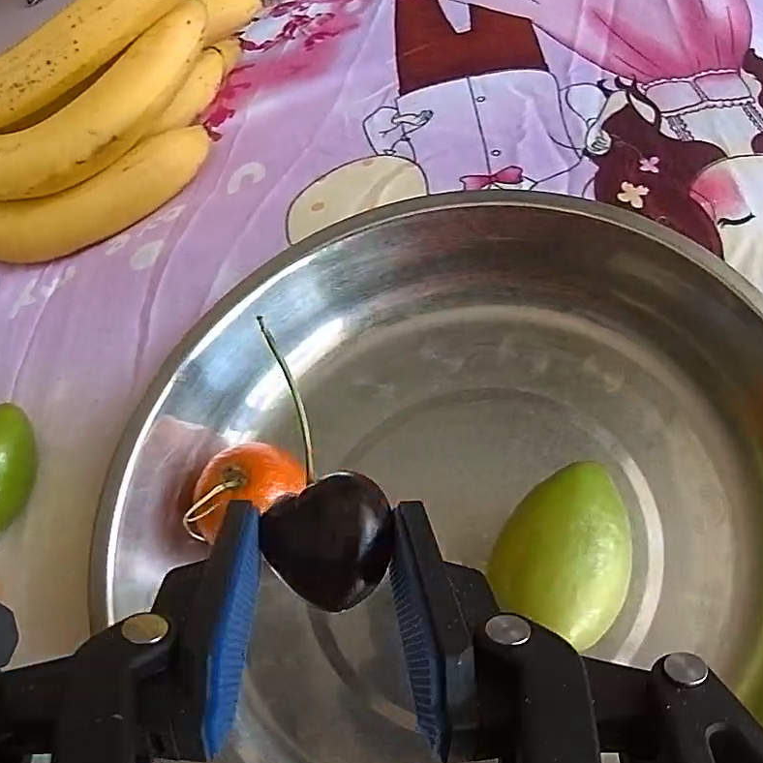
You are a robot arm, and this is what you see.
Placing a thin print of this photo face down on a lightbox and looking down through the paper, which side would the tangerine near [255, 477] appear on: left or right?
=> right
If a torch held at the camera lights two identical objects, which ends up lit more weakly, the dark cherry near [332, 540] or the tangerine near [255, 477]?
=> the tangerine
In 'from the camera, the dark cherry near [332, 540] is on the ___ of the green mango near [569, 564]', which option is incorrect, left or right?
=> right
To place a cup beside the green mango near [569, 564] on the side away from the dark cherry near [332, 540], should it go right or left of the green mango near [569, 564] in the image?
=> right
